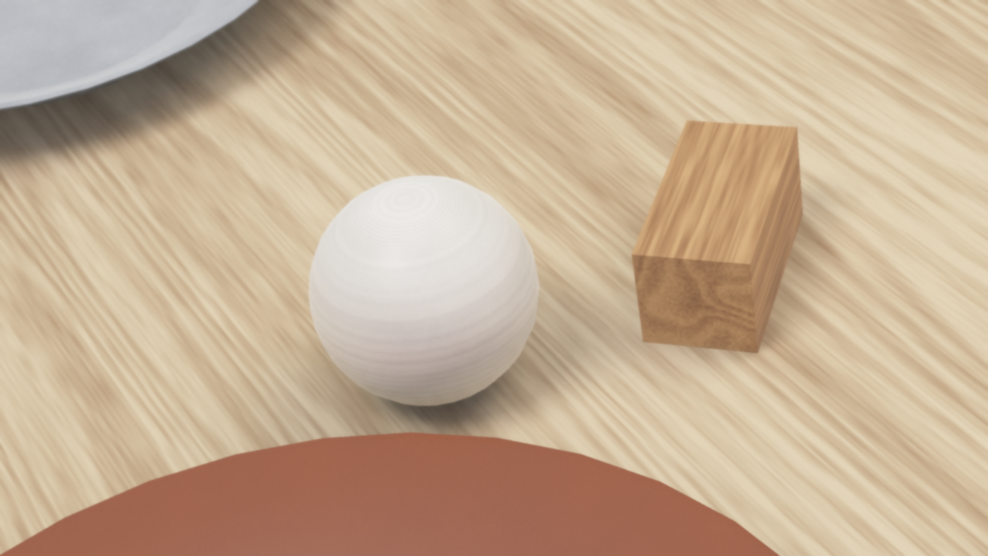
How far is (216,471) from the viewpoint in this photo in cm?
47.5

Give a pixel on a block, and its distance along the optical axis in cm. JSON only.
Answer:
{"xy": [719, 236], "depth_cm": 49.8}

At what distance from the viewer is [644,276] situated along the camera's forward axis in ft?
1.643

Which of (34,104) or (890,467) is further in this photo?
(34,104)

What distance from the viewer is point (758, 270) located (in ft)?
1.632

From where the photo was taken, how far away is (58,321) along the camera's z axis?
557 millimetres

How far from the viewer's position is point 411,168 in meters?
0.588

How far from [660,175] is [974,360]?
114 millimetres

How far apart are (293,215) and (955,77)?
0.192 metres

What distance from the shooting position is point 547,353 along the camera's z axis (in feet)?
1.696

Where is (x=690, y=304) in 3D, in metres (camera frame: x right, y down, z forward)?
(0.048, 0.006, 0.502)

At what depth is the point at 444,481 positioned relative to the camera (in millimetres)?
465

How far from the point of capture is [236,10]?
0.624 m

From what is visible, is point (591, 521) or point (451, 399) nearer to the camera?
point (591, 521)

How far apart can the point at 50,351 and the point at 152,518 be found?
0.312 ft

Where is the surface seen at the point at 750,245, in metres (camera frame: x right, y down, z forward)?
(0.062, -0.008, 0.493)

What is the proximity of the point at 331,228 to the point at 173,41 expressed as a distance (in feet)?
0.590
